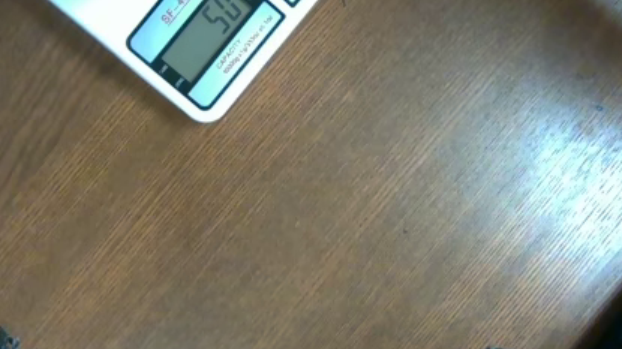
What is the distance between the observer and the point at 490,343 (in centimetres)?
29.9

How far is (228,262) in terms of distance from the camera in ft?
0.90

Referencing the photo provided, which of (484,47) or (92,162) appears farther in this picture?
(484,47)

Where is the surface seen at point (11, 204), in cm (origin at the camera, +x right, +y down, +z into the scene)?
(-16.8, 1.6, 25.4)

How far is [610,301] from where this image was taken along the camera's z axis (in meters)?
0.31

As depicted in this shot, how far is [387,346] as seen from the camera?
28.9 cm

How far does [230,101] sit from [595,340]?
0.26 metres

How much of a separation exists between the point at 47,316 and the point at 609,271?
0.33 meters

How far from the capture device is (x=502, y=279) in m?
0.30

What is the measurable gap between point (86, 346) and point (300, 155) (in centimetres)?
16.4

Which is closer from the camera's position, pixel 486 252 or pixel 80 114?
pixel 80 114

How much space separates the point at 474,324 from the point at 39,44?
0.30m

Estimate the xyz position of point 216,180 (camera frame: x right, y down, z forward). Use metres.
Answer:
(-0.054, 0.003, 0.273)

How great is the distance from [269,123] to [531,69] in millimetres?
158

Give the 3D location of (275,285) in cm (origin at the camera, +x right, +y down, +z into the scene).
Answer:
(-2.1, 6.4, 27.8)

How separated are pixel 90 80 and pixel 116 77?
1.4cm

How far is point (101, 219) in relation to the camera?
0.26m

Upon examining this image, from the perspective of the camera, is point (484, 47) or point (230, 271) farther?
point (484, 47)

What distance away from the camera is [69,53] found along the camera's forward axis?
261mm

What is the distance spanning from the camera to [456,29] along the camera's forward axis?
29.8 cm

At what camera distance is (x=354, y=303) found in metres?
0.29
